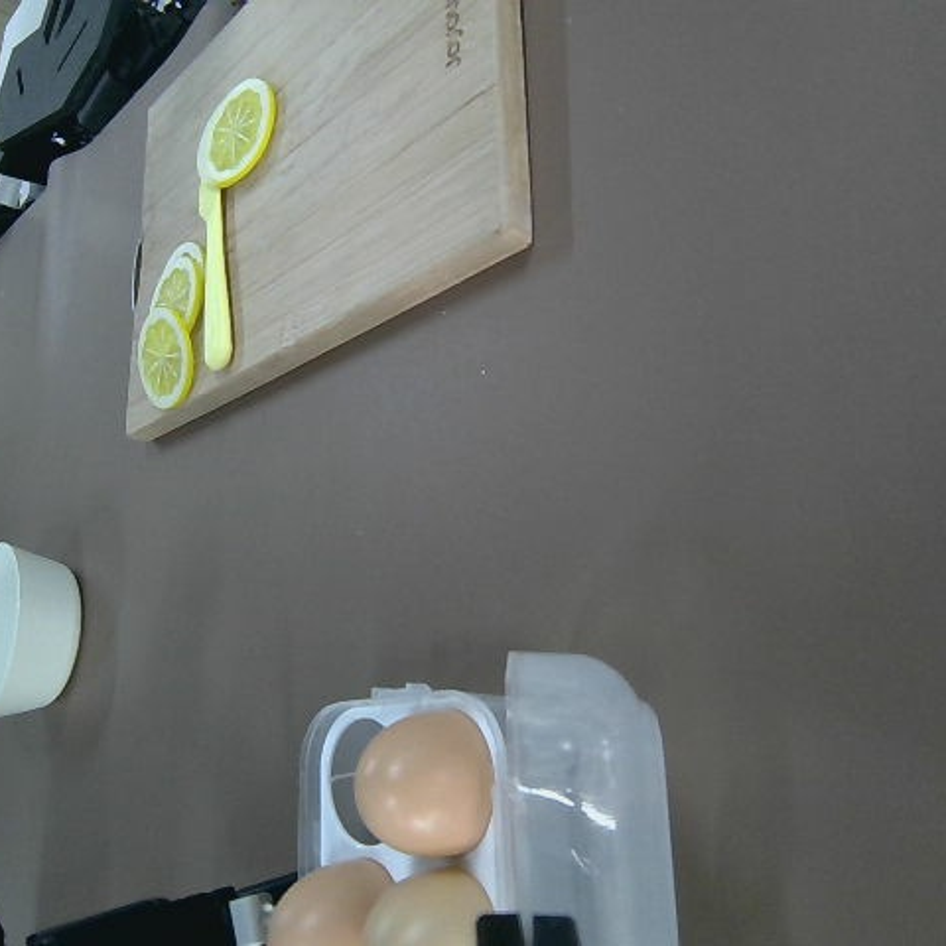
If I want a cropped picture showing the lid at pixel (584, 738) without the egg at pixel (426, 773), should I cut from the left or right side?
left

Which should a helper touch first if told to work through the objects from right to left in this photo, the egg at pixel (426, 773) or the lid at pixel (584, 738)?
the lid

